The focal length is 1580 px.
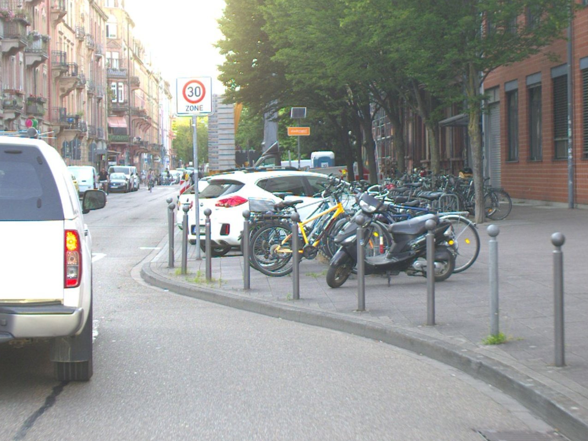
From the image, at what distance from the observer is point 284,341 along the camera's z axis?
1428cm

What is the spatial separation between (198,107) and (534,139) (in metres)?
24.7

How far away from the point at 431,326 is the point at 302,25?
34565mm

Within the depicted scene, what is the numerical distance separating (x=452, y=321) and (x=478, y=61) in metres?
21.4

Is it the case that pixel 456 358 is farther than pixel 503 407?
Yes

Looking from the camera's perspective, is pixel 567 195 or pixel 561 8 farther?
pixel 567 195

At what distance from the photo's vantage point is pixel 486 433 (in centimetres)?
952

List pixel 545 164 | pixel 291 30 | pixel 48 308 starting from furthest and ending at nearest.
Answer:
pixel 291 30
pixel 545 164
pixel 48 308

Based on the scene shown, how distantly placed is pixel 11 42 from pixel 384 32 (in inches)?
1471

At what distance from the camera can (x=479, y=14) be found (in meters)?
34.0

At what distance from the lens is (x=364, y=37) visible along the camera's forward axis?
134ft

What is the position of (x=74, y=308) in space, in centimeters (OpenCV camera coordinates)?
(-141, 56, 1008)

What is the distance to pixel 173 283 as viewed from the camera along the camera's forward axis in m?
21.0

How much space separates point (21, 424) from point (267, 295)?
860 cm

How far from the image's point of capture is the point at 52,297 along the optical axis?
10008mm

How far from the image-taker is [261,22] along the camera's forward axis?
192 feet

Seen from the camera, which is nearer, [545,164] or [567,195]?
[567,195]

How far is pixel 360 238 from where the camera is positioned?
1816 centimetres

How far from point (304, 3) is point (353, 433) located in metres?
34.0

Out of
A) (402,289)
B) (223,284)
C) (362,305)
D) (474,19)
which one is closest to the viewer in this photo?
(362,305)

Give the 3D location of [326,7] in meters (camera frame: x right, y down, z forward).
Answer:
(0.85, -5.58, 41.50)

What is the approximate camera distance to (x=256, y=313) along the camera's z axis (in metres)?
17.2

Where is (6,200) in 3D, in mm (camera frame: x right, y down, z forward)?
(-2095, -146, 11420)
